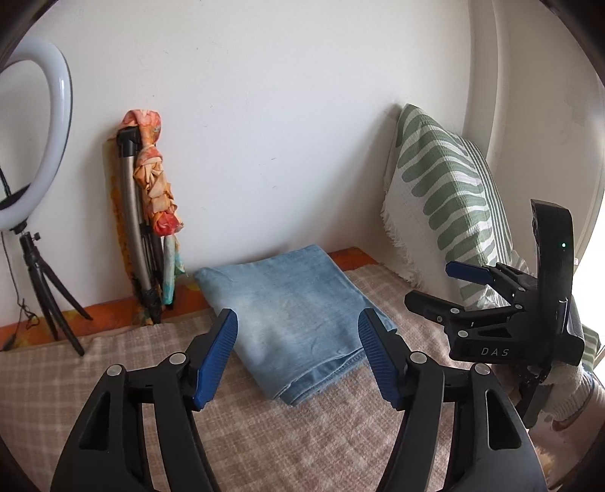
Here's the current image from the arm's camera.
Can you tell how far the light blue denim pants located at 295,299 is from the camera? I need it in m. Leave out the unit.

0.382

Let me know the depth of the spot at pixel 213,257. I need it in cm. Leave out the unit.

43.1

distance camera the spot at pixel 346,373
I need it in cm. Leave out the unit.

30.6

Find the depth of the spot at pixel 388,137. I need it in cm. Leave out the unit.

52.0

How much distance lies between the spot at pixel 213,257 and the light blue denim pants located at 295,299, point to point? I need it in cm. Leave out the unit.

18.1

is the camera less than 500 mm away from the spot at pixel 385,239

Nope.

